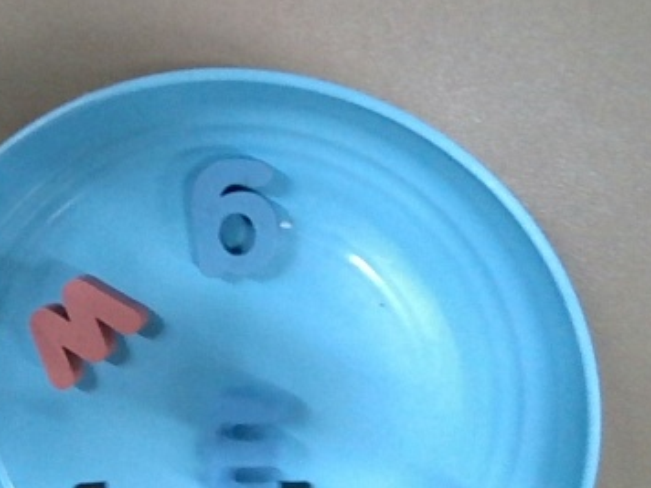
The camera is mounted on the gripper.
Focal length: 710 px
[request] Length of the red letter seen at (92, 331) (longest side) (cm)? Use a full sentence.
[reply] Along its longest axis, the red letter seen at (92, 331) measures 3.2 cm.
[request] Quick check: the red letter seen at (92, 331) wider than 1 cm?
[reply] yes
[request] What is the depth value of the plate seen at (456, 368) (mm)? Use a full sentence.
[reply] The depth of the plate seen at (456, 368) is 203 mm.
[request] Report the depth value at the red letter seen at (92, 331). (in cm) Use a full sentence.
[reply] In camera coordinates, the red letter seen at (92, 331) has a depth of 20.5 cm.
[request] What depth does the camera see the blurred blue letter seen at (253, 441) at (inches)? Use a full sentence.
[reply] Along the camera's viewing axis, the blurred blue letter seen at (253, 441) is 8.4 in out.
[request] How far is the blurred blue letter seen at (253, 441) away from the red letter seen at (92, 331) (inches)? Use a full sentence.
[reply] The real-world distance between the blurred blue letter seen at (253, 441) and the red letter seen at (92, 331) is approximately 2.3 in.
